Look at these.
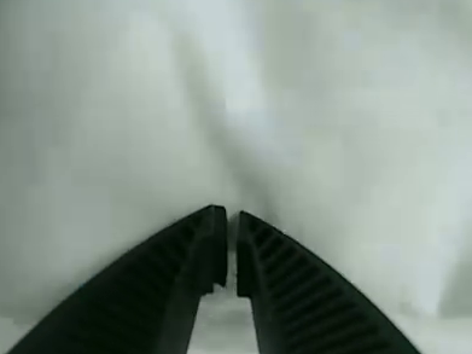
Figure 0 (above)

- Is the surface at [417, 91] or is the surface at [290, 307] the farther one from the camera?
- the surface at [417, 91]
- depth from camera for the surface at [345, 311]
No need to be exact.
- 10 centimeters
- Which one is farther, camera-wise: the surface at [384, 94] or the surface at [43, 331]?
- the surface at [384, 94]
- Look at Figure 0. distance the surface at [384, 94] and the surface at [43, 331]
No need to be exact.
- 12 centimeters
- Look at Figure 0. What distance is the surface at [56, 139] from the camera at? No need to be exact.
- 16 centimeters
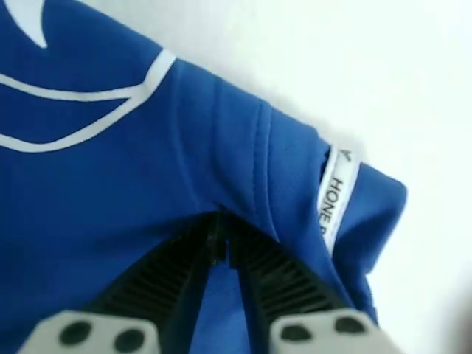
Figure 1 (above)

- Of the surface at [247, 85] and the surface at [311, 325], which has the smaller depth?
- the surface at [311, 325]
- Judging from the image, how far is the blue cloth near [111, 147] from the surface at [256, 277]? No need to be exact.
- 7 centimeters
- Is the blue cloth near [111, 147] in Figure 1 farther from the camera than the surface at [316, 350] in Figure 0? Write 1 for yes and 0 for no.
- 1
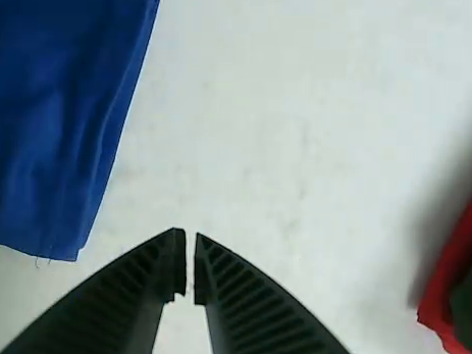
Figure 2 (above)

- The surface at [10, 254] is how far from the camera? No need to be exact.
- 24 centimeters
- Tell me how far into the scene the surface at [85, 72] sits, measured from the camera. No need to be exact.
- 22 centimeters
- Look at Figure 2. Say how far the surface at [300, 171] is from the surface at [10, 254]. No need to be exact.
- 16 centimeters
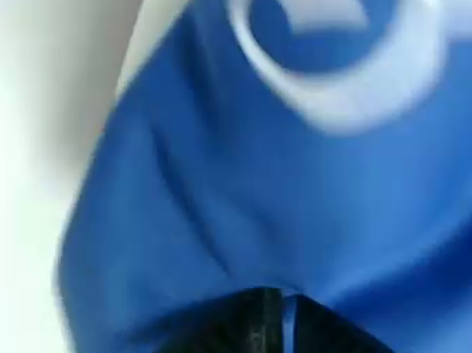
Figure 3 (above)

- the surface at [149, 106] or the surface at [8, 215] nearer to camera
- the surface at [149, 106]
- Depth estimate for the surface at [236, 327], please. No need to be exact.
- 12 centimeters
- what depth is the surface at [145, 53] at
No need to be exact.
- 16 centimeters
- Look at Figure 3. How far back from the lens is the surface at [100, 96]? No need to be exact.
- 18 centimeters
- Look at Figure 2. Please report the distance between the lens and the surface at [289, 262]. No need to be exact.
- 25 centimeters
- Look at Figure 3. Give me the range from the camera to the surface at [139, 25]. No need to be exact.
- 16 centimeters
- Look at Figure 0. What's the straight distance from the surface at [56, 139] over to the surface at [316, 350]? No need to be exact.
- 10 centimeters
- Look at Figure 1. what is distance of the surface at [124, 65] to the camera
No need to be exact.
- 11 centimeters
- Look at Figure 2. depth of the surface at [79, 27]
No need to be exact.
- 21 centimeters
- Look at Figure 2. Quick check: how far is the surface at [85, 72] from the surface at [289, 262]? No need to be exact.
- 14 centimeters
